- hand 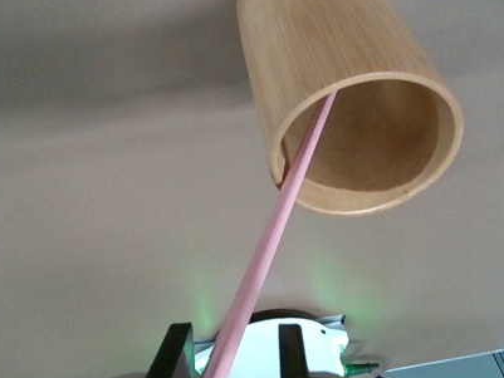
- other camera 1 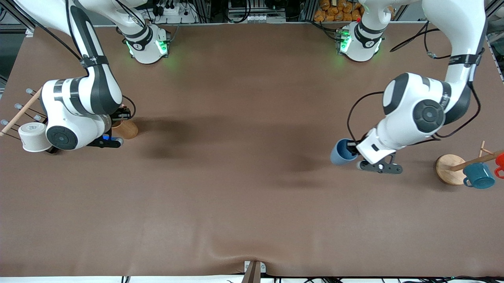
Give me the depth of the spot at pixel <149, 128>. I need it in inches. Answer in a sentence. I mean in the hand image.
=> The depth is 13.1 inches.
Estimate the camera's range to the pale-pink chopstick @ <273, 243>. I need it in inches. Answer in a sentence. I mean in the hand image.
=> The pale-pink chopstick @ <273, 243> sits about 7.0 inches away.
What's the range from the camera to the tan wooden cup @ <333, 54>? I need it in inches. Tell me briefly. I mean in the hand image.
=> Approximately 7.0 inches.
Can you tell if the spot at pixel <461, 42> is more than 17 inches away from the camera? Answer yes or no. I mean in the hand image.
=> no
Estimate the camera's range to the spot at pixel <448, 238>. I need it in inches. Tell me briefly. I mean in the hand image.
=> Somewhere near 19.2 inches.
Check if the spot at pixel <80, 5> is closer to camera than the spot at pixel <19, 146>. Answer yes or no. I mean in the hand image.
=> yes
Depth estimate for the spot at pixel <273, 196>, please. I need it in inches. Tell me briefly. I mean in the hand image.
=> Somewhere near 15.8 inches.
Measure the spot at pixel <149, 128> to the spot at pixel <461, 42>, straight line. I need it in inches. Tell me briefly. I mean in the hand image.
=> About 8.5 inches, straight-line.
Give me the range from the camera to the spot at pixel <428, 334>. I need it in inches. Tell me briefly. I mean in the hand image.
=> Approximately 25.9 inches.
